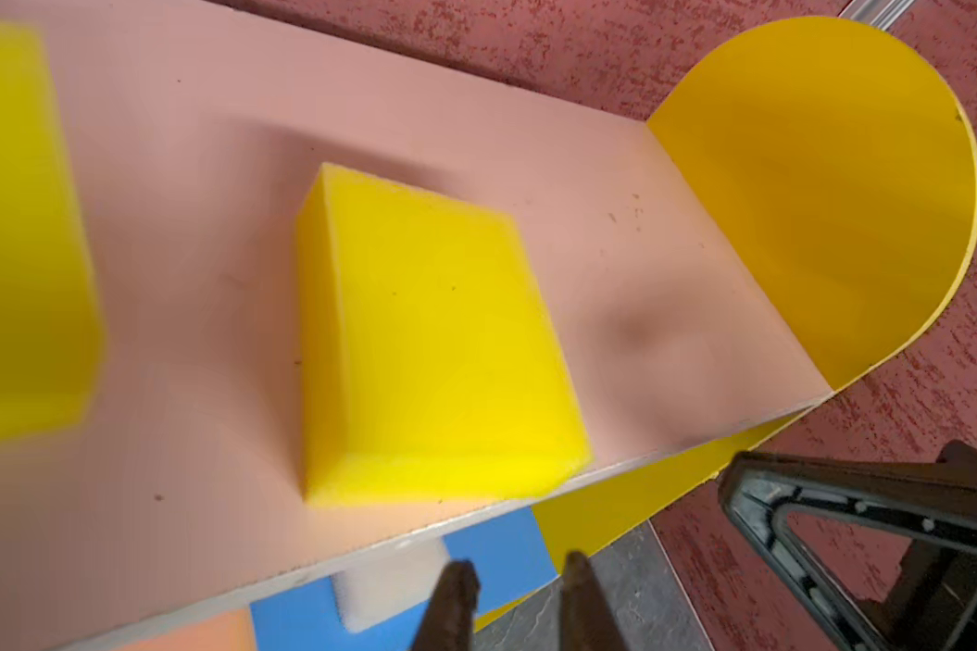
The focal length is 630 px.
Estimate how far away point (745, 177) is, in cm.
38.4
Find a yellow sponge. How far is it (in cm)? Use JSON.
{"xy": [441, 412], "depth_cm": 15.2}
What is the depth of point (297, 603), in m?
0.374
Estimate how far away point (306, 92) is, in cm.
24.3
